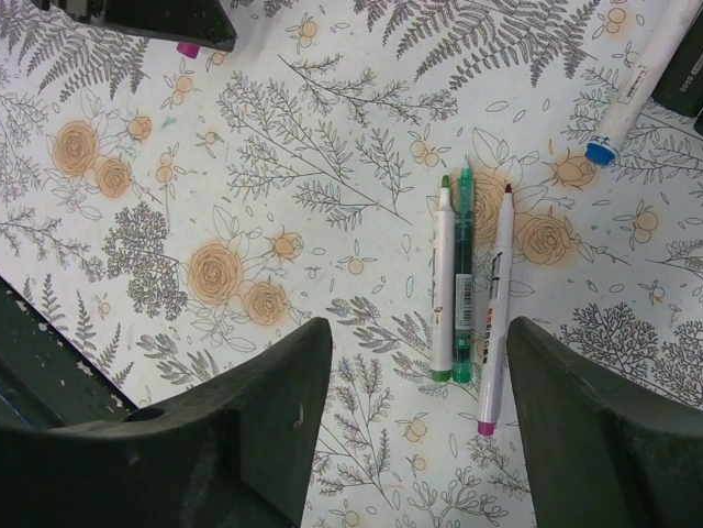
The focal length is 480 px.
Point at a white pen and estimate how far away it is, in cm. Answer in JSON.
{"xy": [499, 285], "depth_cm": 24.8}
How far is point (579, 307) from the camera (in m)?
0.25
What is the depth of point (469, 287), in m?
0.26
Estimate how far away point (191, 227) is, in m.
0.31
